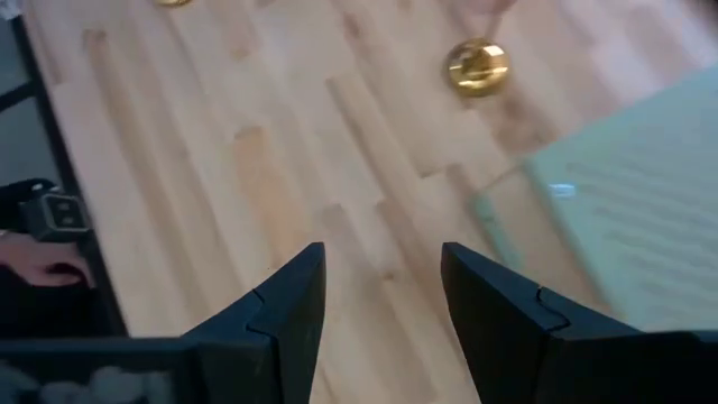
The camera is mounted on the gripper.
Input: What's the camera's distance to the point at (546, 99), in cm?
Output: 38.9
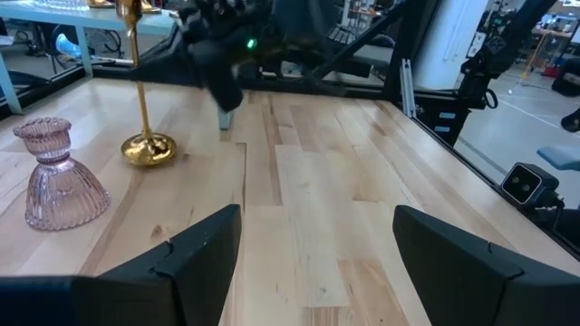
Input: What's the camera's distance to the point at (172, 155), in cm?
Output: 35.6
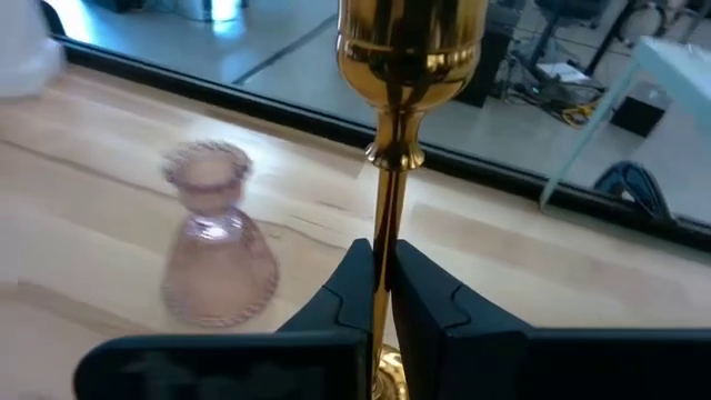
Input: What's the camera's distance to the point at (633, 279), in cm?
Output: 28.6
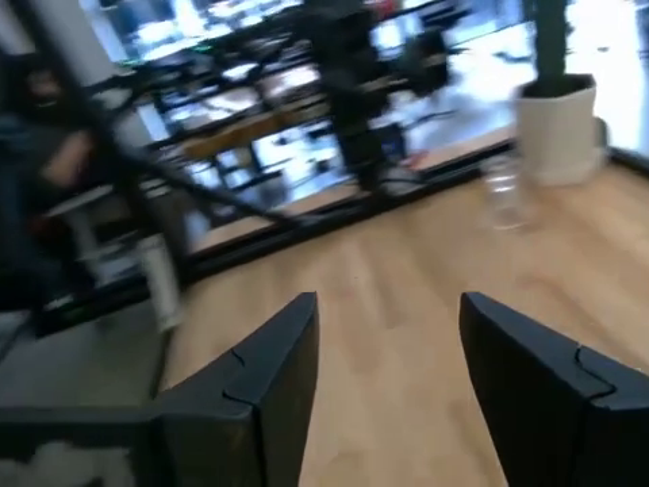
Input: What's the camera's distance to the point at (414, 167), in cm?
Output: 82.3
